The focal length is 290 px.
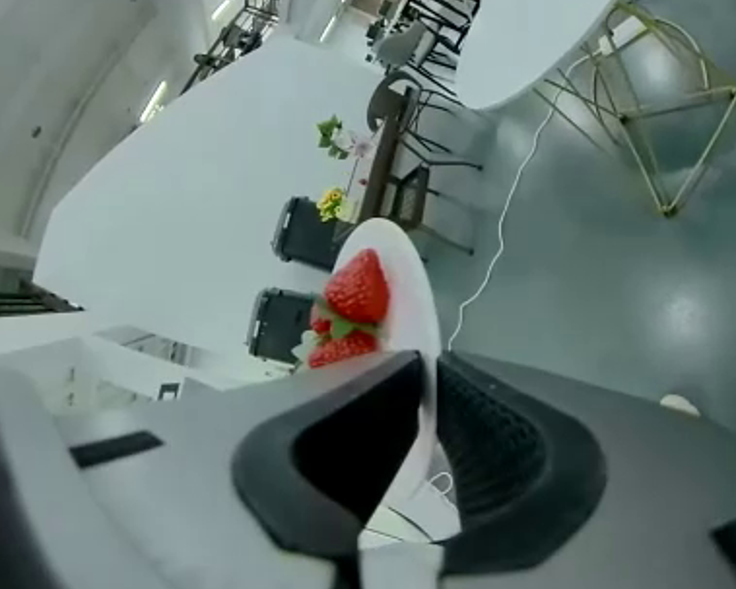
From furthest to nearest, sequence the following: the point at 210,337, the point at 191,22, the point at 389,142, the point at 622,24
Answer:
the point at 191,22 → the point at 210,337 → the point at 389,142 → the point at 622,24

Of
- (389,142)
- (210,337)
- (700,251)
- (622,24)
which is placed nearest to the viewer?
(700,251)

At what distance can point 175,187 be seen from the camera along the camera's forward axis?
9.230 feet

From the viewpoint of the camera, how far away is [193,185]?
2837mm

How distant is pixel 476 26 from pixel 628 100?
661 millimetres

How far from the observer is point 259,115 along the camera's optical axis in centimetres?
293.0

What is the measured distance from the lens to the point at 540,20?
0.268 metres

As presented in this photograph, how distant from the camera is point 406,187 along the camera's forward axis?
1701 millimetres

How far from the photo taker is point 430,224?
207.5cm

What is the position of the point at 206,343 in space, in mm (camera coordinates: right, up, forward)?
(-1605, -528, 2954)

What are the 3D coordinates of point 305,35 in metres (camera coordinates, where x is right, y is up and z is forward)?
(-1.483, 4.817, 4.363)

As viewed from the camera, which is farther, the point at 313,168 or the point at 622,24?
the point at 313,168

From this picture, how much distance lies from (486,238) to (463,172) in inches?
24.38

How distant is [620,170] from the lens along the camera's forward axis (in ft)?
2.206

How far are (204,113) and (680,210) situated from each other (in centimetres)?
404.5

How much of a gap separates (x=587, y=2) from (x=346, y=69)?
3888mm

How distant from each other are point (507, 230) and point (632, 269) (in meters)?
0.642

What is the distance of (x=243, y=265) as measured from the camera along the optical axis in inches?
115.51

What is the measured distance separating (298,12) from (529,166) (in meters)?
5.829

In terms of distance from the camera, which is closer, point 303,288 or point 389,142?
point 389,142

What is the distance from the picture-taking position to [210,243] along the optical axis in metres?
2.885

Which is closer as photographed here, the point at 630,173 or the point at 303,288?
the point at 630,173

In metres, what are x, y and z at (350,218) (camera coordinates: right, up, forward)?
(-0.095, 0.373, 1.454)
